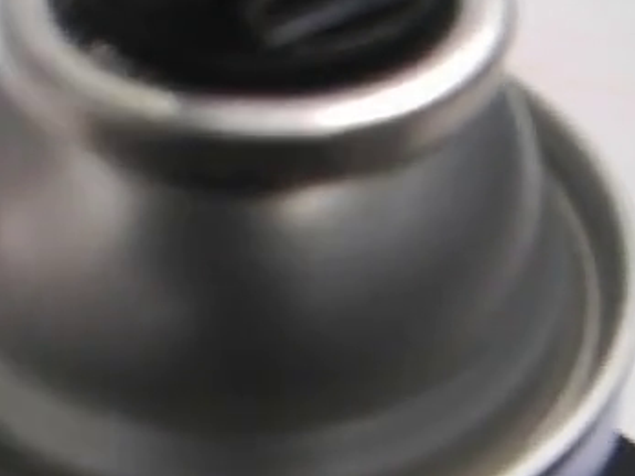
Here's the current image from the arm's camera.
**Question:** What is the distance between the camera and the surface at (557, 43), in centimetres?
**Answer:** 33.4

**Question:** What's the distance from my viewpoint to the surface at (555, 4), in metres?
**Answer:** 0.355

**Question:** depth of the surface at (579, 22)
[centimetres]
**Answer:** 34.5

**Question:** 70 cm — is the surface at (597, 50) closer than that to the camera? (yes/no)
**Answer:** Yes

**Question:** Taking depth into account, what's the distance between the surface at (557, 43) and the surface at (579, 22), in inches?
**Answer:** 0.7

